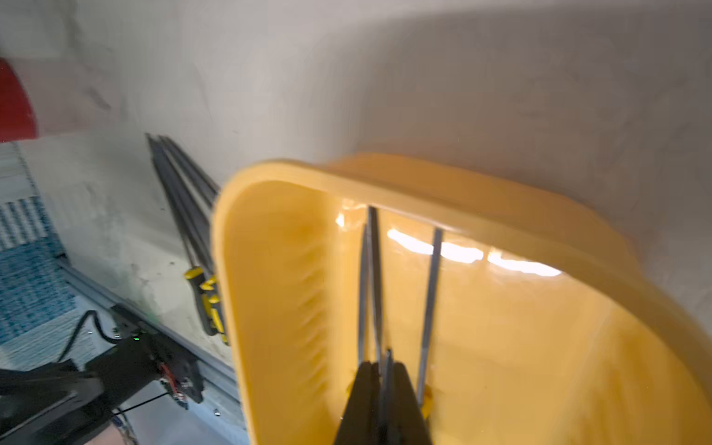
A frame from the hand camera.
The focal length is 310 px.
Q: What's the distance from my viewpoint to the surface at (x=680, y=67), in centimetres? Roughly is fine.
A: 8
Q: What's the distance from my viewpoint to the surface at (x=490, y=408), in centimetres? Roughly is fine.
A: 17
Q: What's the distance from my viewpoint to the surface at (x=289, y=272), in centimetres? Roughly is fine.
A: 17
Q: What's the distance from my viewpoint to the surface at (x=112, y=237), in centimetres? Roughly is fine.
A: 41
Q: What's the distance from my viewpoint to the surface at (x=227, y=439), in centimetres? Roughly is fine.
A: 43
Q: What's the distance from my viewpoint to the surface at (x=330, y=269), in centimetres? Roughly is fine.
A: 19
